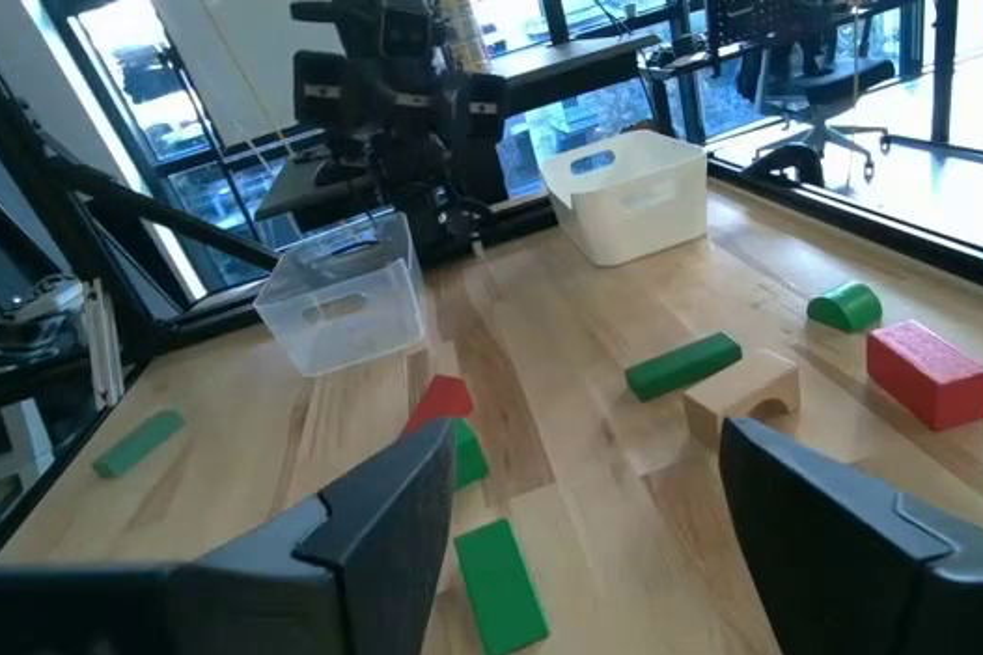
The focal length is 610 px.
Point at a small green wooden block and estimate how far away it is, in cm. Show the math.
Location: (847, 308)
Edges: (824, 322), (875, 296)
Apparent size = sqrt((875 - 824)^2 + (322 - 296)^2) = 57 px
Real size ≈ 3.7 cm
Distance = focal length * real size / apparent size = 610 * 3.7 / 57 = 39.6 cm
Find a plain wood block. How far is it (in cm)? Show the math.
Location: (760, 381)
Edges: (688, 421), (798, 370)
Apparent size = sqrt((798 - 688)^2 + (421 - 370)^2) = 121 px
Real size ≈ 6.8 cm
Distance = focal length * real size / apparent size = 610 * 6.8 / 121 = 34.3 cm
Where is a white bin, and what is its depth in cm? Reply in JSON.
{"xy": [627, 183], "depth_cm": 56.4}
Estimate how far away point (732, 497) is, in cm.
10.0
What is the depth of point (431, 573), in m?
0.091
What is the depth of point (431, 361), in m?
0.530
